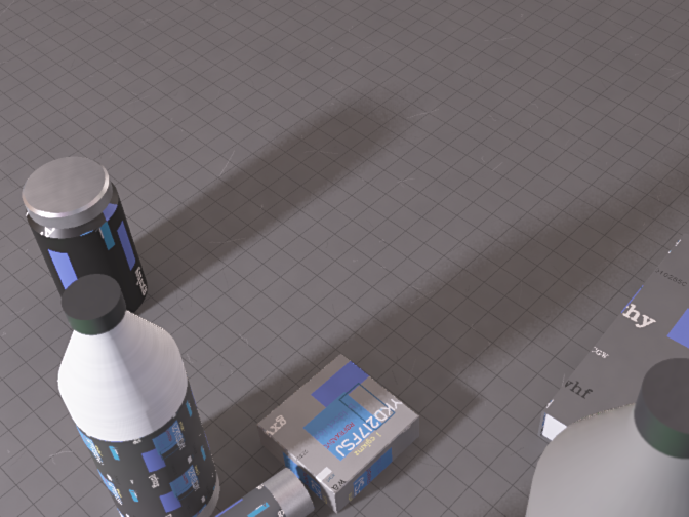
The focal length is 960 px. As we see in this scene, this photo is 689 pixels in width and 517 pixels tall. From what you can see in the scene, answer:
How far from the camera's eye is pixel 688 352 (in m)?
0.66

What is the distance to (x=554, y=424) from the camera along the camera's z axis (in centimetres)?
64.4

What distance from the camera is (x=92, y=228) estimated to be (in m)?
0.67

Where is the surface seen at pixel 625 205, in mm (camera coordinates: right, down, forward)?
(234, -44, 800)

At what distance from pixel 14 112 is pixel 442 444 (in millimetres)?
532

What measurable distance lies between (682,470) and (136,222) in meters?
0.58

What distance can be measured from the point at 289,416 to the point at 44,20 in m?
0.58

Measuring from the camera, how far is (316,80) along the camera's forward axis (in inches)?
36.57

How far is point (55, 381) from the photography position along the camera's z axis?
71.4cm

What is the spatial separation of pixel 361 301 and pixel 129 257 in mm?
178

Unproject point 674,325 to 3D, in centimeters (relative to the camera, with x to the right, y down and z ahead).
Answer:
(23.3, 4.7, 67.9)

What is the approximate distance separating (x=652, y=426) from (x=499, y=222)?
1.596 ft

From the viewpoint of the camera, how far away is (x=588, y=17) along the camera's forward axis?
3.190ft

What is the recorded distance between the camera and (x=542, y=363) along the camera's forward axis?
2.301 feet

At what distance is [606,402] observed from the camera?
640 mm

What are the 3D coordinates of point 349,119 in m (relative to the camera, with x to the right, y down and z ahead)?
(0.004, -0.128, 0.889)

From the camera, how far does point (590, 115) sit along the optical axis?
87.6 cm
